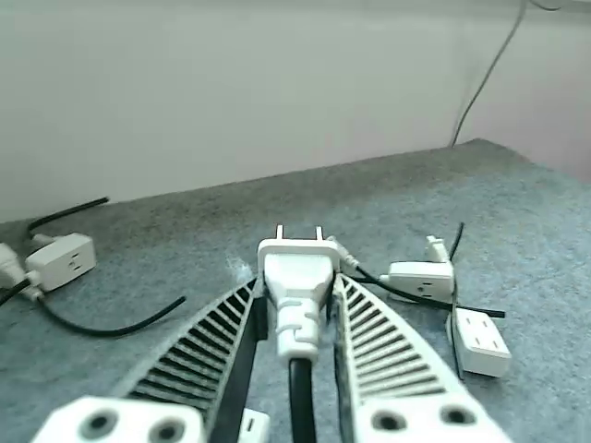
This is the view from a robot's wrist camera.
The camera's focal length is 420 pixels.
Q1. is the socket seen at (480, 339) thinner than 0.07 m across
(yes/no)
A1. Yes

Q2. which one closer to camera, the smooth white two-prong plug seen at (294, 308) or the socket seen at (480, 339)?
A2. The smooth white two-prong plug

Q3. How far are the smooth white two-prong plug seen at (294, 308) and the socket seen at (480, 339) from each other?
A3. 21.2 cm

